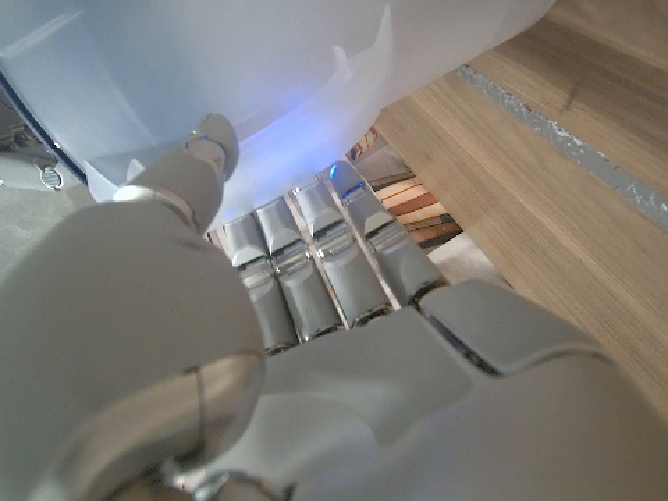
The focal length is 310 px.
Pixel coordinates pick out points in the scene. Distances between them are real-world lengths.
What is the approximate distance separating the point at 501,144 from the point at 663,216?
14.4 centimetres

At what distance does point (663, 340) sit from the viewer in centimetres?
26.8

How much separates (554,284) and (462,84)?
0.230 meters

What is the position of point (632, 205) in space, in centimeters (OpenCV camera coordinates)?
(20.8, -2.9, 23.1)

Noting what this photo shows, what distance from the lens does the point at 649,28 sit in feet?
0.564

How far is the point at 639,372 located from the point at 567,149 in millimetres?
220

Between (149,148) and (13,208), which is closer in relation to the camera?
(149,148)

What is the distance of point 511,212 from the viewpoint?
0.373 meters

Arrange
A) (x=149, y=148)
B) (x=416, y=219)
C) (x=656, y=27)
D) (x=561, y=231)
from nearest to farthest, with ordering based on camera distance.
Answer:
1. (x=149, y=148)
2. (x=656, y=27)
3. (x=561, y=231)
4. (x=416, y=219)

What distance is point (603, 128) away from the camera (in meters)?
0.221

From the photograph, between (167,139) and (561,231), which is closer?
(167,139)

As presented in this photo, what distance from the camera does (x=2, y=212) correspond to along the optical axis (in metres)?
0.820

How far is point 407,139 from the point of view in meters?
0.548

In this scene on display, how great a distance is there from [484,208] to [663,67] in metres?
0.253

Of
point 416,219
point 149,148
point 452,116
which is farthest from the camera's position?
point 416,219

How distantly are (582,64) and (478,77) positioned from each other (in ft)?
0.344

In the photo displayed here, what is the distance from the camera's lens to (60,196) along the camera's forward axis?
858 mm

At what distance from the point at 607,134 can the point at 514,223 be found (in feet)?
0.549

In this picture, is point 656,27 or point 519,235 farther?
point 519,235

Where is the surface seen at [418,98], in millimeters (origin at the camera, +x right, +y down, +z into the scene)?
(113, -191, 437)

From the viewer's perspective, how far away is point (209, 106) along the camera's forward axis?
11.9 cm

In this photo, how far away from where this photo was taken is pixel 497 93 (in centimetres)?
29.5

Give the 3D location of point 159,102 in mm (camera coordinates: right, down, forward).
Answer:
(-67, -52, 117)
